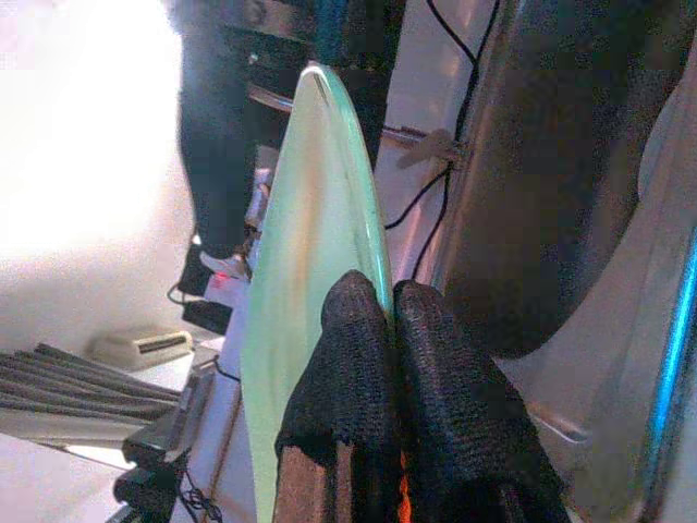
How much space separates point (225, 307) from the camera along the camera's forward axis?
2.204 feet

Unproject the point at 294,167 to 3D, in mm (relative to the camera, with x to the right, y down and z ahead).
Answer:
(-26, -45, 195)

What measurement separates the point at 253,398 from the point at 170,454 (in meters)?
0.39

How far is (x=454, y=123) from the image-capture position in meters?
0.61

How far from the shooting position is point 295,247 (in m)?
0.20

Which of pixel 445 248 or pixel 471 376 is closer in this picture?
pixel 471 376

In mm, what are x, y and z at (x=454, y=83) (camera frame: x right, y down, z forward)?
(145, -264, 619)

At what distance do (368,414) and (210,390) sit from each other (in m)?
0.58

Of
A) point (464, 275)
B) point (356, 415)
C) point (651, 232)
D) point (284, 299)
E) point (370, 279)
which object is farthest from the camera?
point (464, 275)

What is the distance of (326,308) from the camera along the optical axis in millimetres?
85

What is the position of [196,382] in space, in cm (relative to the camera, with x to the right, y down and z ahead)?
(-19.8, 14.5, 55.9)

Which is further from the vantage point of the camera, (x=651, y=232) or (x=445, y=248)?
(x=445, y=248)

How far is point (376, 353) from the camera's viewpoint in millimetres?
70

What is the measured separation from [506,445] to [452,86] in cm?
64.1

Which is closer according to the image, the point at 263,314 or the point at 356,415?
the point at 356,415

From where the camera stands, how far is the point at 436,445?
0.198ft

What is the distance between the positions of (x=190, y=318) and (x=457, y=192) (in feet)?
1.45

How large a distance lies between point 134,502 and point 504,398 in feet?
2.48

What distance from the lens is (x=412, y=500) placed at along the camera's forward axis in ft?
0.20

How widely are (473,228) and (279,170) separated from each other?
1.153 feet

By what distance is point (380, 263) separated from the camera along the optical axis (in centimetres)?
9.5

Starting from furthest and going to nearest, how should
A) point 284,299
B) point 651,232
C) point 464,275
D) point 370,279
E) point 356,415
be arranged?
point 464,275 → point 284,299 → point 651,232 → point 370,279 → point 356,415

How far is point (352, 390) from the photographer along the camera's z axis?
64 millimetres
